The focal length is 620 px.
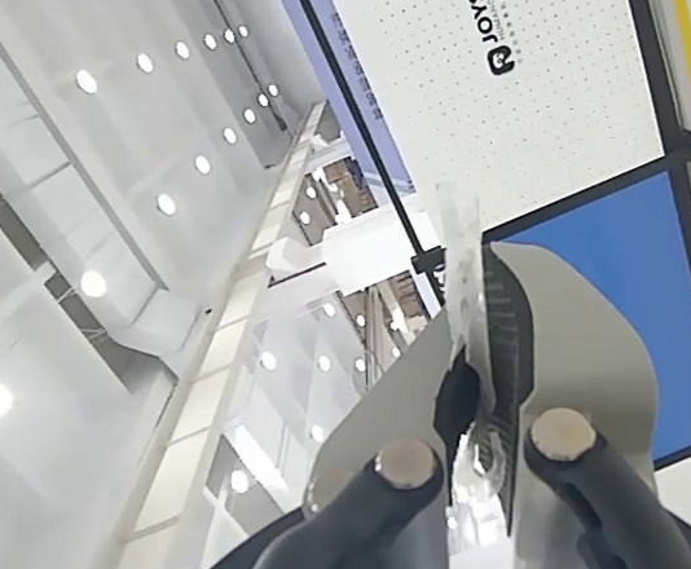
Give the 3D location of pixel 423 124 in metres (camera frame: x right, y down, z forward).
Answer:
(0.246, -0.517, 2.130)

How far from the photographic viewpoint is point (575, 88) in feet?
6.743

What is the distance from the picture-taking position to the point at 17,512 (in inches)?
198.12

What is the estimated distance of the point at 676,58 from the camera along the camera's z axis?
1973mm

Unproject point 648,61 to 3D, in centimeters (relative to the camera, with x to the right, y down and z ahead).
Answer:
(103.6, -76.7, 200.4)

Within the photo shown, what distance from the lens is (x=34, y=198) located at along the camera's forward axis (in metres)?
6.286

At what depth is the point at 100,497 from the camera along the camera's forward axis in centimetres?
559.8

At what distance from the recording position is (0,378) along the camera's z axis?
541.7 cm

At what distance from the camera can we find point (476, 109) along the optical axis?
2.097 metres

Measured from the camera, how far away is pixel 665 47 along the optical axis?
6.639ft

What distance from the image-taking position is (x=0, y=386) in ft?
17.681
